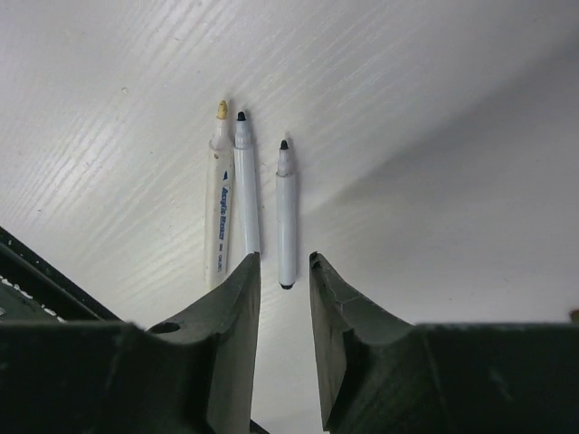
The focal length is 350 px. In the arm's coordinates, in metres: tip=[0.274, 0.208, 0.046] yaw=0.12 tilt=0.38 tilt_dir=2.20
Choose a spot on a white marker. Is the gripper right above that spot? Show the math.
White marker: at (286, 172)
Spot straight below the gripper: (298, 216)
Error right in the picture ≈ -0.006 m
Error up in the picture ≈ 0.024 m
Picture right, in the arm's axes = (cos(yaw), sin(yaw)) = (cos(0.12), sin(0.12)) = (0.993, 0.120)
Picture up, in the arm's axes = (-sin(yaw), cos(yaw)) = (-0.120, 0.993)
Move = error right × picture right + error up × picture up = -0.006 × (0.993, 0.120) + 0.024 × (-0.120, 0.993) = (-0.009, 0.023) m
Goal = tip + move = (0.274, 0.208) + (-0.009, 0.023) = (0.265, 0.231) m
Length of the move = √((-0.009)² + 0.023²) = 0.025 m
Lined up (within 0.02 m)? 0.025 ≥ 0.02, so no
